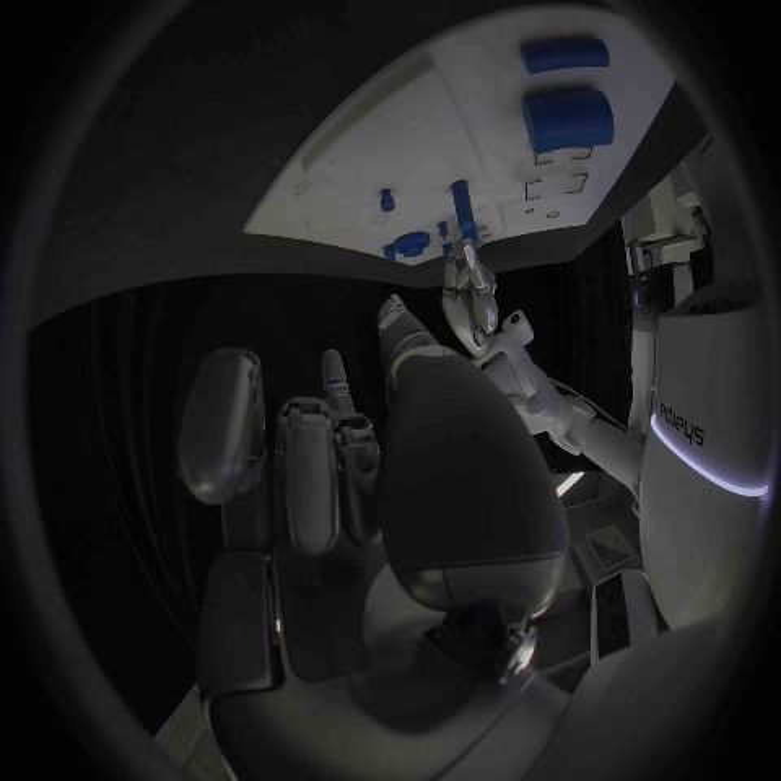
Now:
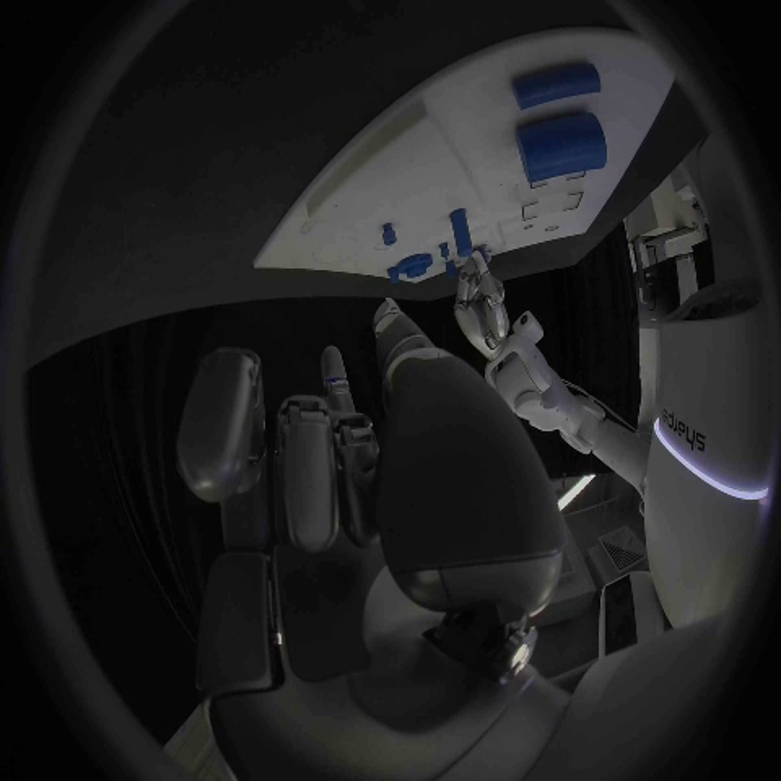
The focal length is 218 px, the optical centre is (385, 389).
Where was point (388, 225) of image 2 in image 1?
[386, 191]
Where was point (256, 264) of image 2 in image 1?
[246, 229]
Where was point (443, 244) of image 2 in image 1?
[441, 223]
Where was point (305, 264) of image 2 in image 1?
[297, 233]
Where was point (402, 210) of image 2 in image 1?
[402, 176]
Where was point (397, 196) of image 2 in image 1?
[398, 157]
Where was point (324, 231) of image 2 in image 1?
[319, 195]
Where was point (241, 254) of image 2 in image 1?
[231, 216]
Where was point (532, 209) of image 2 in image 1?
[536, 187]
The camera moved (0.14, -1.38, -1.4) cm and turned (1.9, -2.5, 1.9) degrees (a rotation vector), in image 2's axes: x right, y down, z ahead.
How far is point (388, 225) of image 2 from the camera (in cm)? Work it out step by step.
In image 1: (386, 191)
Lens distortion: too large to triangulate
Estimated depth ≈ 18.8 cm
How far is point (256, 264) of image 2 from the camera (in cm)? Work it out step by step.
In image 1: (246, 229)
Lens distortion: too large to triangulate
Estimated depth ≈ 20.9 cm
